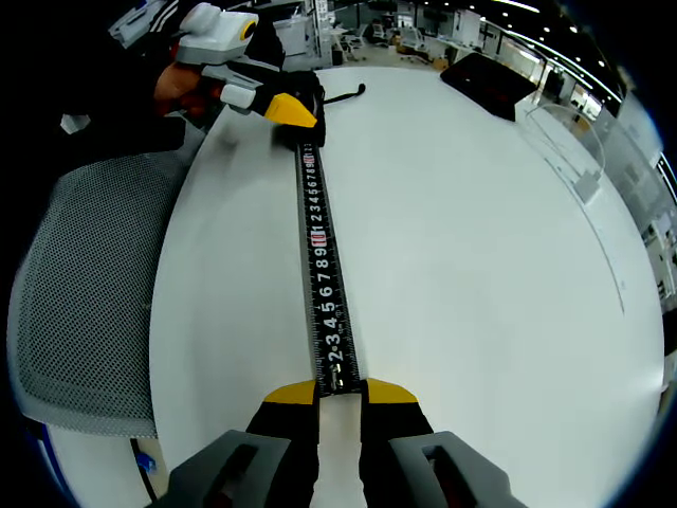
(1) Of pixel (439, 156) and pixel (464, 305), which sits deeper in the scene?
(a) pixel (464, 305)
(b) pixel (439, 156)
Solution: b
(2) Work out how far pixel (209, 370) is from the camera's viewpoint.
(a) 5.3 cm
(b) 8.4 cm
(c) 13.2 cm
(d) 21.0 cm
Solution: c
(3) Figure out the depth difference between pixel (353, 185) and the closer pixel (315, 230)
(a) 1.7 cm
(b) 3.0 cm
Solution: b
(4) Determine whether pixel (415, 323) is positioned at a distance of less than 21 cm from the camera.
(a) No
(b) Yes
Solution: b
